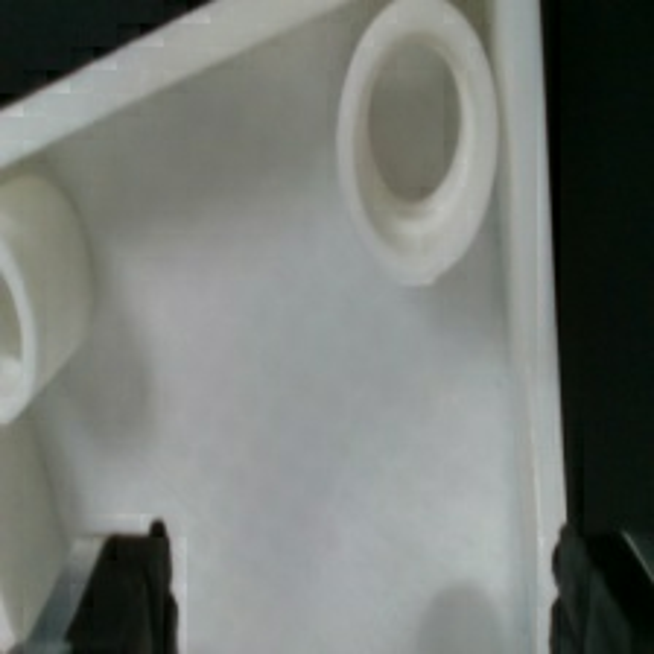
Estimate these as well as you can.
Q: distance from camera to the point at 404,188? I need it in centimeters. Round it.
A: approximately 12 centimeters
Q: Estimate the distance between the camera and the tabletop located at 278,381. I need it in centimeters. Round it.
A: approximately 14 centimeters
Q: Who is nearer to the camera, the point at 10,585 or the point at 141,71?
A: the point at 141,71
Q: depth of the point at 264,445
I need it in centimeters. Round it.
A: approximately 14 centimeters
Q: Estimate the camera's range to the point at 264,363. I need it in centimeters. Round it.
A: approximately 14 centimeters
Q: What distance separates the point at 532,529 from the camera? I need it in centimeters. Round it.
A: approximately 13 centimeters
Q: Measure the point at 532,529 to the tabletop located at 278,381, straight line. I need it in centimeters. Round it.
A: approximately 8 centimeters
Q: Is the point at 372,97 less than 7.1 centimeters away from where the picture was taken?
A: no
